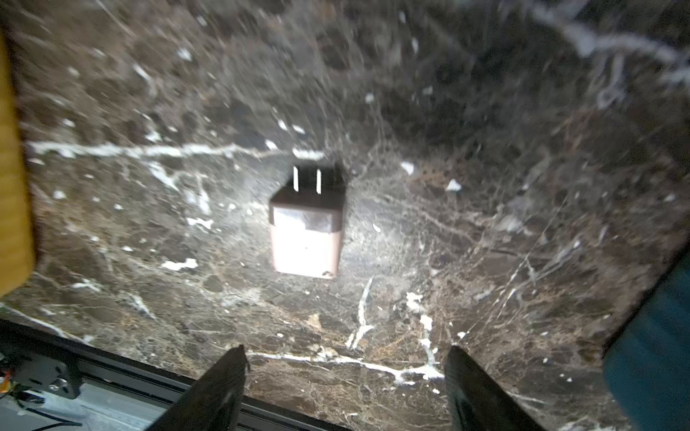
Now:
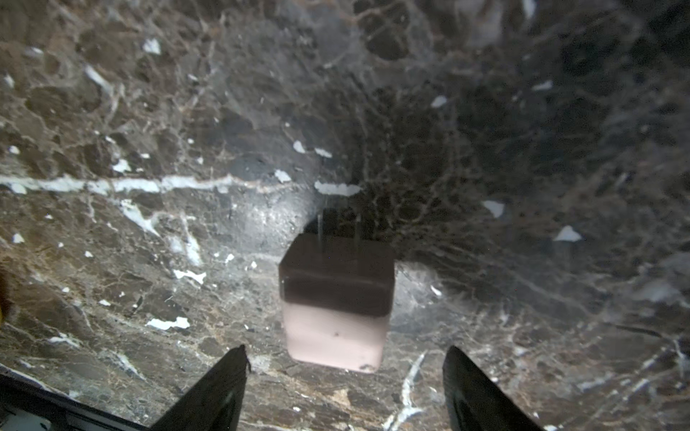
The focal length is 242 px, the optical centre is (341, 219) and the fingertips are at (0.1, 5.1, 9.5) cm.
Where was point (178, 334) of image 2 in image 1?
[186, 274]
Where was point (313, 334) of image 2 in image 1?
[291, 249]
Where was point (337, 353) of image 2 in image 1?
[307, 263]
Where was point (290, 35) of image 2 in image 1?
[277, 53]
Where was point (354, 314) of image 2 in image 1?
[318, 232]
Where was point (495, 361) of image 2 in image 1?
[419, 282]
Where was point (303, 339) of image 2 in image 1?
[283, 253]
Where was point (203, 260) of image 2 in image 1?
[211, 209]
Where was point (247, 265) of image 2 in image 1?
[244, 213]
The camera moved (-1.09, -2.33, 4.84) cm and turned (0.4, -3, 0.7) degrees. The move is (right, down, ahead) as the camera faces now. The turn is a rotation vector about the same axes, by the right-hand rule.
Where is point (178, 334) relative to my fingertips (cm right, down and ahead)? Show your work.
Same point in image 1: (186, 274)
Lens distortion: small
With the camera's turn undone = (186, 274) rotated by (-0.4, 3, -0.7) degrees = (204, 276)
Parallax in y = 276 − 334 = -58 px
Pixels from centre = 276 − 219 = 57 px
Depth = (focal length × move down − pixels from centre × move ahead) / parallax = (242 × (-2.33) − 57 × 4.84) / (-58) = (-563.86 − 275.88) / (-58) = -839.74 / (-58) = 14.5 cm
Right of the camera ≈ -9.8 cm
Down from the camera ≈ 6.5 cm
Offset = (right, down, depth) − fingertips = (-9.8, 6.5, 14.5) − (0.1, 5.1, 9.5) = (-9.9, 1.4, 5.0) cm
Would the fingertips close on that exact spot? no
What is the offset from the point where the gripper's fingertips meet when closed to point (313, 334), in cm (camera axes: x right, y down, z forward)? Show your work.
Same point in image 1: (291, 249)
Lens distortion: small
With the camera's turn undone = (291, 249) rotated by (-0.4, 3, -0.7) degrees = (304, 251)
Parallax in y = 251 − 334 = -83 px
Pixels from centre = 251 − 219 = 32 px
Depth = (focal length × move down − pixels from centre × move ahead) / parallax = (242 × (-2.33) − 32 × 4.84) / (-83) = (-563.86 − 154.88) / (-83) = -718.74 / (-83) = 8.7 cm
Right of the camera ≈ -1.0 cm
Down from the camera ≈ 3.8 cm
Offset = (right, down, depth) − fingertips = (-1.0, 3.8, 8.7) − (0.1, 5.1, 9.5) = (-1.1, -1.3, -0.8) cm
Would the fingertips close on that exact spot? maybe
